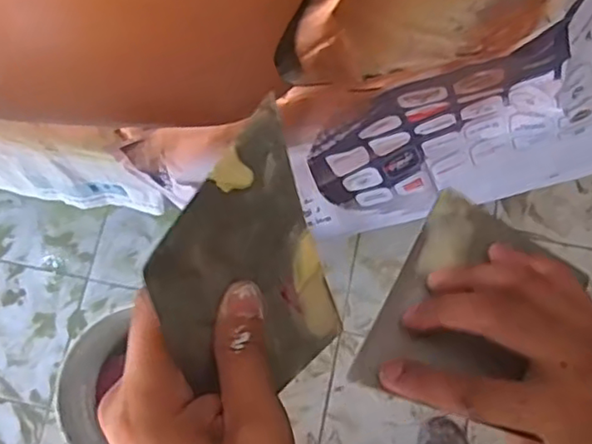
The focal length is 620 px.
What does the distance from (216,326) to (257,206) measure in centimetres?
5.4

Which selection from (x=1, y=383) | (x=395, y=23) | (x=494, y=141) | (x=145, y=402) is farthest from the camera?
(x=1, y=383)

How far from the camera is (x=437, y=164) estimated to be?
1074 millimetres

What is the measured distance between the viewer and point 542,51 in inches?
28.45

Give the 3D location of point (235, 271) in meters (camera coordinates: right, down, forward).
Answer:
(-0.026, 0.021, 0.267)

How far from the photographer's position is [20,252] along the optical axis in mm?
1544

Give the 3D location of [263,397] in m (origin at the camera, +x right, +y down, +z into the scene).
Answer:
(-0.013, 0.071, 0.251)

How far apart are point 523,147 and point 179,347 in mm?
934

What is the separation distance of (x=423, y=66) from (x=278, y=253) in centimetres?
47.8

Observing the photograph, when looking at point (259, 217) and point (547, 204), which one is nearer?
point (259, 217)

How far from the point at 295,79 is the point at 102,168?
1.360 ft

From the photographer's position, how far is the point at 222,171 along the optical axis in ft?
0.800

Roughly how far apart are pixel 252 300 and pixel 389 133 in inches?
27.70

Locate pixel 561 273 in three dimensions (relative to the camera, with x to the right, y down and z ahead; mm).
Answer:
(138, 27, 325)

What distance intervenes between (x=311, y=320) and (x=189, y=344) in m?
0.089

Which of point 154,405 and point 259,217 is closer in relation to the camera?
point 154,405

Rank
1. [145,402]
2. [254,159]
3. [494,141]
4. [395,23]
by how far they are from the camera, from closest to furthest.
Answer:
1. [145,402]
2. [254,159]
3. [395,23]
4. [494,141]

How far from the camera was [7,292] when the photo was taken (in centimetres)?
151.4

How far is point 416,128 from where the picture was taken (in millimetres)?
953

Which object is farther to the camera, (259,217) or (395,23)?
(395,23)

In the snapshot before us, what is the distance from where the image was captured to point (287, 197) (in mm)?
289

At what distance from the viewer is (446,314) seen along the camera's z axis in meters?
0.306

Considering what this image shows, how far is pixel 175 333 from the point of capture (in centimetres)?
24.0
